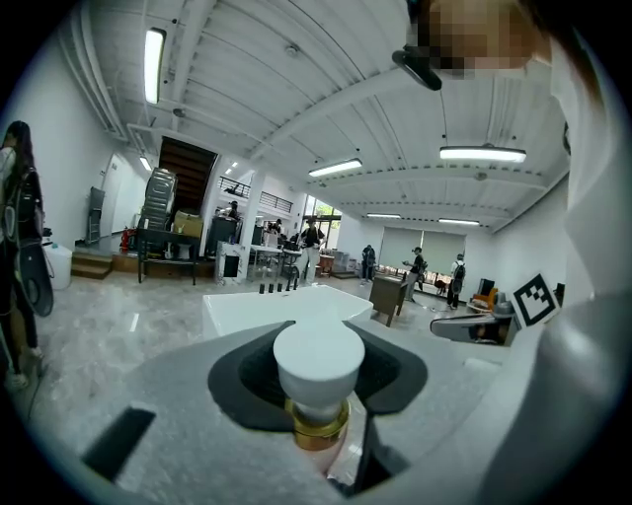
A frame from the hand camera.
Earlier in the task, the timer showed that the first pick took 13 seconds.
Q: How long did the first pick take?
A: 13 seconds
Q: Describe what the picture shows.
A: A fisheye view from a gripper shows a white object with a gold-coloured band up close, with a large bright room and several people behind it.
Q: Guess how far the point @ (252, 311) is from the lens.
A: 0.96 m
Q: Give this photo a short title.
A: Gripper view of a bright workshop
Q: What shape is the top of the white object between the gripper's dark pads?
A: It is rounded, like a smooth dome.
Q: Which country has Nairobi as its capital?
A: Kenya
